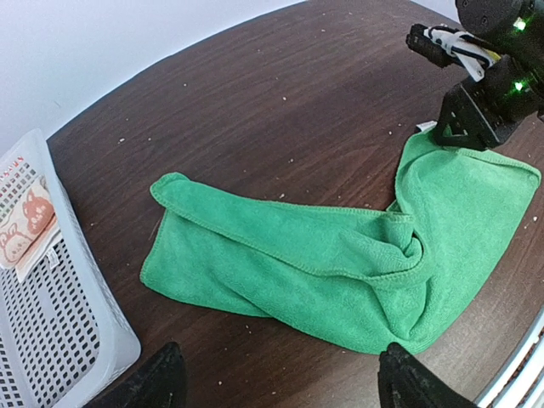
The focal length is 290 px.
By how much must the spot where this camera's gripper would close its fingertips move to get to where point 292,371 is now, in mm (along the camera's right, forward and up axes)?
(11, 126, -83)

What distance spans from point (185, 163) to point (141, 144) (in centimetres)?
9.2

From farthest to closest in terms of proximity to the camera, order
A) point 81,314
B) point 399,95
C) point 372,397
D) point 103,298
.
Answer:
1. point 399,95
2. point 81,314
3. point 372,397
4. point 103,298

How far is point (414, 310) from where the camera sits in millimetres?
213

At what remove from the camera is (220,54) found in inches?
18.09

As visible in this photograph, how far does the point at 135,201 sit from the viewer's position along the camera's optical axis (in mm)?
323

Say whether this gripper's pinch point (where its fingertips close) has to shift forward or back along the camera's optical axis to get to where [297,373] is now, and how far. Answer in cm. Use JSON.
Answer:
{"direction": "forward", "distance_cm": 12.5}

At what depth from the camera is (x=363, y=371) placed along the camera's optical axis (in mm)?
212

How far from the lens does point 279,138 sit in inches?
13.46

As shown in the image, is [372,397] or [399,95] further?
[399,95]

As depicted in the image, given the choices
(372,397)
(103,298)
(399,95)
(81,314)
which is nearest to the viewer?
(103,298)

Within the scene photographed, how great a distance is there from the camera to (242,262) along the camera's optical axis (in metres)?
0.255

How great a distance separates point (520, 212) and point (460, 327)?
153 millimetres

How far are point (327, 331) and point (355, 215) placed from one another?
11.6 centimetres

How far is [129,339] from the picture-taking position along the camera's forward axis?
0.689ft

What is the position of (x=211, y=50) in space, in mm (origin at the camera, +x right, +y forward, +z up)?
(-128, 473, 307)

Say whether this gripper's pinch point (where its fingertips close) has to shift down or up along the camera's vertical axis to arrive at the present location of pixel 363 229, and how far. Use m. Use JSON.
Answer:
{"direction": "up", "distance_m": 0.037}

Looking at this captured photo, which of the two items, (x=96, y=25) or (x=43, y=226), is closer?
(x=43, y=226)

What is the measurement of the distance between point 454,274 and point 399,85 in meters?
0.285

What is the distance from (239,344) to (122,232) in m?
0.189

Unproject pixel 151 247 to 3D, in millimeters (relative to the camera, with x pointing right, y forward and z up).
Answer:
(-139, 291, -38)

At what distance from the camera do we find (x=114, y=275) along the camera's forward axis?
27.8cm

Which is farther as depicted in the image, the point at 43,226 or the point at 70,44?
the point at 70,44

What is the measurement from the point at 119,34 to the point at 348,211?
1.705ft

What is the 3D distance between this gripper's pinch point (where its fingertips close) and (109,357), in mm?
121

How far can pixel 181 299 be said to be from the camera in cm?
24.8

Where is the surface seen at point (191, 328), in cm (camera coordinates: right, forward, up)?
(-8.2, 24.5, -10.9)
